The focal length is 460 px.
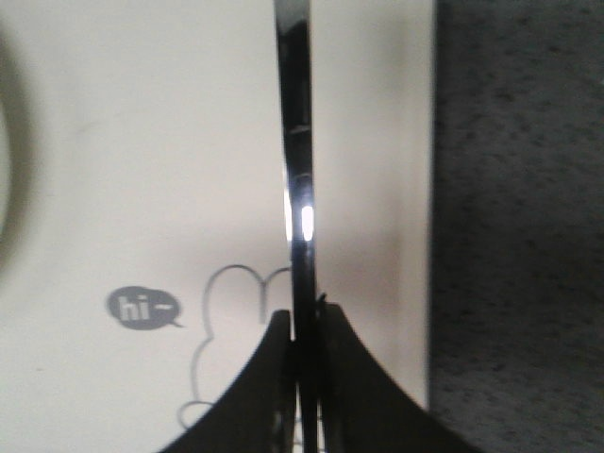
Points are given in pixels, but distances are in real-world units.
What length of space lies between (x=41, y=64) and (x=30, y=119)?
0.077 feet

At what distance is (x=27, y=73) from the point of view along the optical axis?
19.8cm

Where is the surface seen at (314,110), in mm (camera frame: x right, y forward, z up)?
(6, 184, 41)

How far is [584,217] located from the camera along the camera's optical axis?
17.2cm

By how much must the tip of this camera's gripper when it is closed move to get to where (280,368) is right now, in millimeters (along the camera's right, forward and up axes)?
(-6, -32, 4)

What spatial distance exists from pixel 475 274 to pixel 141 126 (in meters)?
0.14

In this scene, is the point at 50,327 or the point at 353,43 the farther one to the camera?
the point at 50,327

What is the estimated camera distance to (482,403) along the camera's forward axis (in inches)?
6.97

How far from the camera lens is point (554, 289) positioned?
6.85 inches

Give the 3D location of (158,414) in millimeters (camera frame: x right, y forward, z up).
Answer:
(-59, 197, -84)

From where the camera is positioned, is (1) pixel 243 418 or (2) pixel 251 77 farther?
(2) pixel 251 77

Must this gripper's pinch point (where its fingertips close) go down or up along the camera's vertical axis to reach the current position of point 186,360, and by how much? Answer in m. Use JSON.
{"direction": "down", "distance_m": 0.028}

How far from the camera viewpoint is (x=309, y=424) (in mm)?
103

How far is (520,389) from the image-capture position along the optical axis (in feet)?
0.58

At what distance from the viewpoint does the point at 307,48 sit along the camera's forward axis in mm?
90

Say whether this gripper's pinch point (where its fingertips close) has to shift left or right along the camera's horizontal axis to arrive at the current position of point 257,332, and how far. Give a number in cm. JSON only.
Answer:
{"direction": "left", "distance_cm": 2.0}

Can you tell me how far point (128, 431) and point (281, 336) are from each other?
0.458ft

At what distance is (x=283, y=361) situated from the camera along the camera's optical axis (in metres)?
0.09

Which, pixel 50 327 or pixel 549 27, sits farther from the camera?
pixel 50 327

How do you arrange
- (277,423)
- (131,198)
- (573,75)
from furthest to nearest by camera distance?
(131,198) > (573,75) > (277,423)

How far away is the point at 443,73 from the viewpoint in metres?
0.18

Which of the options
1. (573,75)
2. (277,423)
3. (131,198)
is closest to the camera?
(277,423)

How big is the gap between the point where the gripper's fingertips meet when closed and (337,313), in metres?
0.01

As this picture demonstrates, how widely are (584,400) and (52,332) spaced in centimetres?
21.4

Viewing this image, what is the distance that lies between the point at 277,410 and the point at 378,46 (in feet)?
0.48

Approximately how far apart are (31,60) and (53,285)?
0.312 ft

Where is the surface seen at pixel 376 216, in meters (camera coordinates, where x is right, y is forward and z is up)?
(0.030, 0.181, 0.000)
